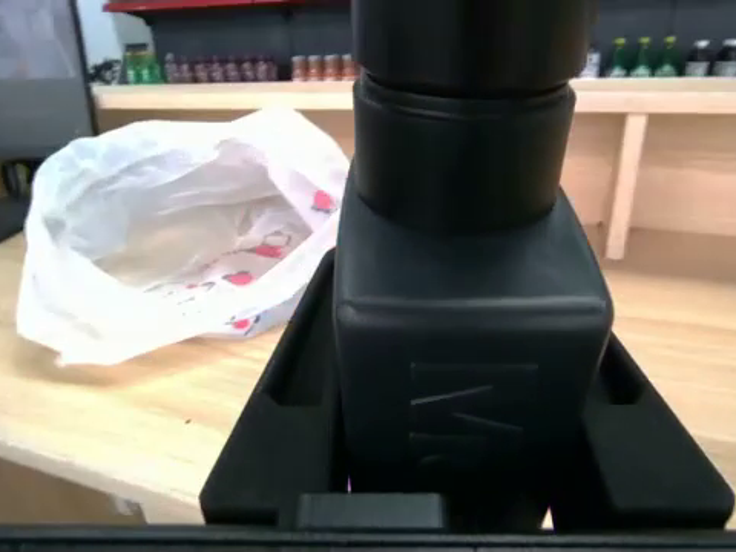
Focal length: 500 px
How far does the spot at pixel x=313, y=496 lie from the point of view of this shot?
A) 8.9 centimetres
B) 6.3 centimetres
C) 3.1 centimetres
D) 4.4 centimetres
B)
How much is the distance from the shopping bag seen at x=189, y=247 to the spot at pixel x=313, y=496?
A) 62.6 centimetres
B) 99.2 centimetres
A)
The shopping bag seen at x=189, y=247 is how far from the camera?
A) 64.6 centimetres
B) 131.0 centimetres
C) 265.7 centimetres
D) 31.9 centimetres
A)
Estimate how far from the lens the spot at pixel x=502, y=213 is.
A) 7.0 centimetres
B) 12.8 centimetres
A)
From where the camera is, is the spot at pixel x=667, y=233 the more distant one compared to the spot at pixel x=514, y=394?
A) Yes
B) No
A)
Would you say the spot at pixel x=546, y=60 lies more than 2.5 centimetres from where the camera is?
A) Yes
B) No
A)
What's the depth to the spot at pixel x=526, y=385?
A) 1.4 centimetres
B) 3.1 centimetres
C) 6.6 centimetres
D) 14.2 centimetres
C)
